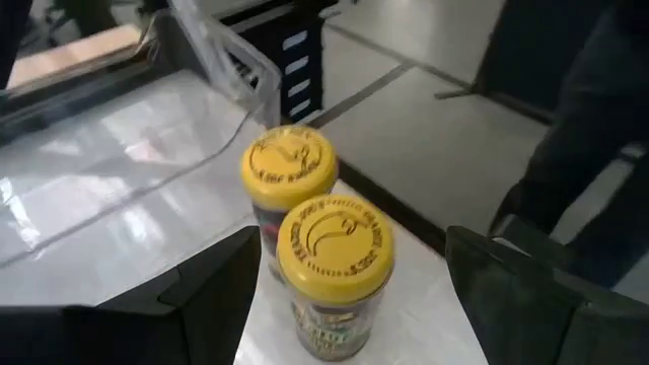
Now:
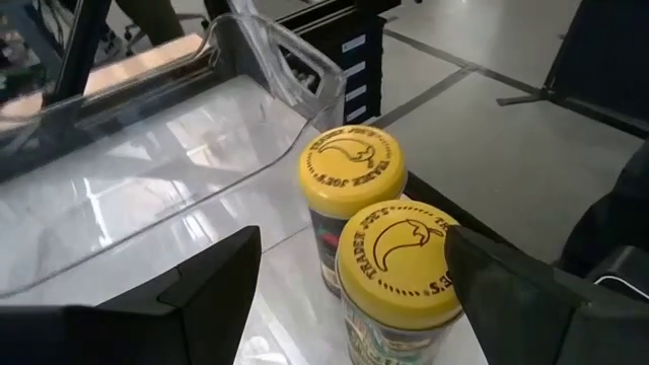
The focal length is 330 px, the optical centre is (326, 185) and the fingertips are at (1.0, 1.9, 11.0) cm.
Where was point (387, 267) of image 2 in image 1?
[316, 252]
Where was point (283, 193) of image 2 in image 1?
[225, 183]
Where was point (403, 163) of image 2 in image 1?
[333, 162]
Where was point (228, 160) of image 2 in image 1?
[171, 155]
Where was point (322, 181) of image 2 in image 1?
[262, 178]
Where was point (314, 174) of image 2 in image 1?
[255, 171]
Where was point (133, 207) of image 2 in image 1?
[67, 205]
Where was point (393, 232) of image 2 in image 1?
[325, 223]
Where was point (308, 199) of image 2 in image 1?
[250, 194]
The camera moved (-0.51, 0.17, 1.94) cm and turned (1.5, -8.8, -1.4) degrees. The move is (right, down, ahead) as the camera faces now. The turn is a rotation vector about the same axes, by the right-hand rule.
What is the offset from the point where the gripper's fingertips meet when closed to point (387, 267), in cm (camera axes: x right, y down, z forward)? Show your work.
Same point in image 1: (316, 252)
Lens distortion: small
With the camera's turn undone = (316, 252) rotated by (-1.5, 8.8, 1.4) degrees = (365, 262)
Parallax in x = 365 - 387 = -22 px
Pixels from centre = 365 - 326 = 39 px
Depth = (focal length · move right - pixels from centre · move ahead) / parallax = (330 · (-0.51) - 39 · 1.94) / (-22) = (-168.3 - 75.66) / (-22) = -243.96 / (-22) = 11.1 cm
Right of the camera = (x - centre x) · depth / focal length = (387 - 326) · 11.1 / 330 = 2.1 cm
Down from the camera = (y - centre y) · depth / focal length = (267 - 185) · 11.1 / 330 = 2.8 cm
Offset = (right, down, depth) - fingertips = (2.1, 2.8, 11.1) - (1.0, 1.9, 11.0) = (1.1, 0.9, 0.1) cm
Between the fingers? yes
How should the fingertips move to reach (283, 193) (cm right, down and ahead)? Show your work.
Same point in image 1: (225, 183)
Lens distortion: small
With the camera's turn undone = (225, 183) rotated by (-1.5, 8.8, 1.4) degrees = (278, 190)
Parallax in x = 278 - 283 = -5 px, too small to triangulate
Estimated depth ≈ 28.4 cm
Right of the camera = (x - centre x) · depth / focal length = (283 - 326) · 28.4 / 330 = -3.7 cm
Down from the camera = (y - centre y) · depth / focal length = (193 - 185) · 28.4 / 330 = 0.7 cm
Offset = (right, down, depth) - fingertips = (-3.7, 0.7, 28.4) - (1.0, 1.9, 11.0) = (-4.7, -1.2, 17.4) cm
Between the fingers? no
